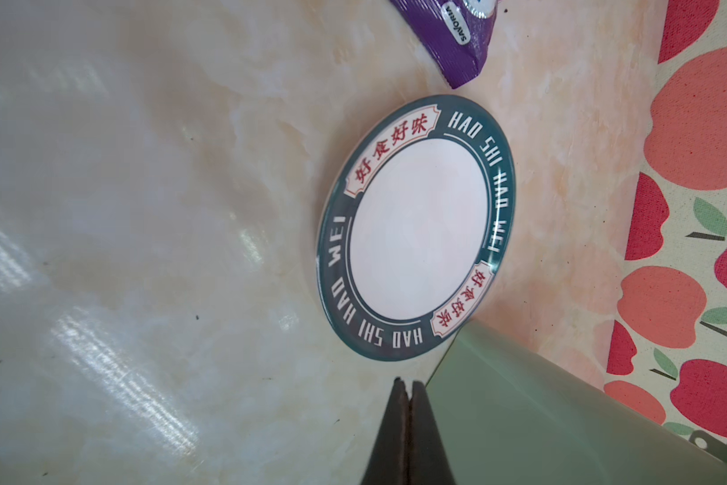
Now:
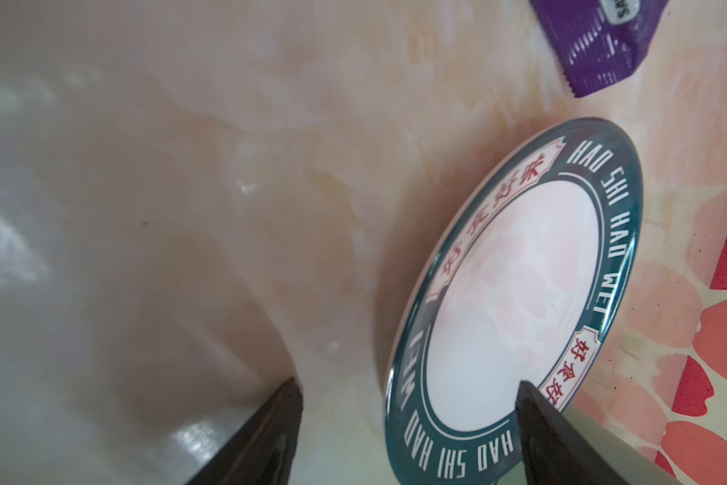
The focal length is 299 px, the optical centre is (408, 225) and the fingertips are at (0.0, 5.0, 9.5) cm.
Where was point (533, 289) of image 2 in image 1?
[436, 219]
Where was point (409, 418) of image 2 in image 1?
[336, 279]
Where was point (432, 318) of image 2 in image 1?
[352, 213]
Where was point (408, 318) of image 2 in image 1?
[331, 197]
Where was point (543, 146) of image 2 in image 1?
[422, 107]
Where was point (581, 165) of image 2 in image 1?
[460, 130]
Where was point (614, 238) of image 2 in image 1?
[498, 193]
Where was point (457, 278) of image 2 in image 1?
[374, 197]
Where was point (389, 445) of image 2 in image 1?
[321, 285]
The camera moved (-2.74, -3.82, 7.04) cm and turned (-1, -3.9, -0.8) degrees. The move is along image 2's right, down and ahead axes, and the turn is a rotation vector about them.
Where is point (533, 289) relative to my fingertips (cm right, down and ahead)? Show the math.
Same point in image 1: (436, 219)
Lens distortion: small
With the camera's turn undone = (436, 219) rotated by (1, 3.9, 0.8) degrees = (457, 214)
Shift in x = 457 − 533 = -76 px
Pixels from centre = 457 − 408 = 49 px
Depth = (focal length × move right − pixels from centre × move ahead) / shift = (299 × (-2.74) − 49 × 7.04) / (-76) = (-819.26 − 344.96) / (-76) = -1164.22 / (-76) = 15.3 cm
Right of the camera ≈ 6.4 cm
Down from the camera ≈ 3.1 cm
Offset = (right, down, depth) − fingertips = (6.4, 3.1, 15.3) − (0.0, 5.0, 9.5) = (6.4, -1.9, 5.8) cm
Between the fingers? no
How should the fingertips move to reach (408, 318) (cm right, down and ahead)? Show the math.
Same point in image 1: (331, 197)
Lens distortion: small, but non-square pixels can throw off triangulation
Estimated depth ≈ 9.3 cm
Right of the camera ≈ 0.0 cm
Down from the camera ≈ 2.7 cm
Offset = (right, down, depth) − fingertips = (0.0, 2.7, 9.3) − (0.0, 5.0, 9.5) = (0.0, -2.3, -0.2) cm
Between the fingers? no
